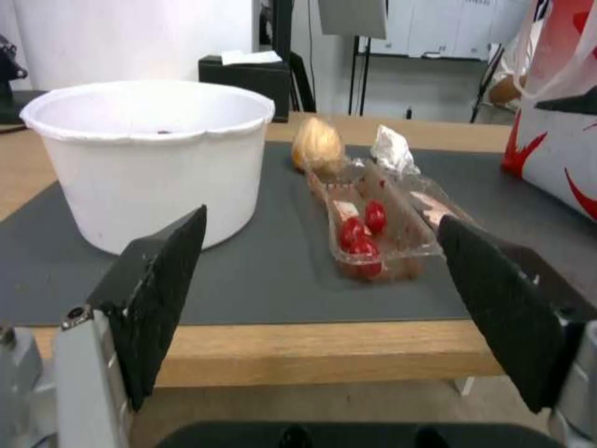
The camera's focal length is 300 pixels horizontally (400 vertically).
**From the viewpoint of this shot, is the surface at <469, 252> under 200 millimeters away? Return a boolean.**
True

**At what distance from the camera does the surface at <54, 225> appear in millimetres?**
300 millimeters

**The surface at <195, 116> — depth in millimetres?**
408 millimeters

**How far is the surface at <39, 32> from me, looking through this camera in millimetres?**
729 millimeters

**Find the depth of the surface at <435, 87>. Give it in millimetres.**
3381 millimeters

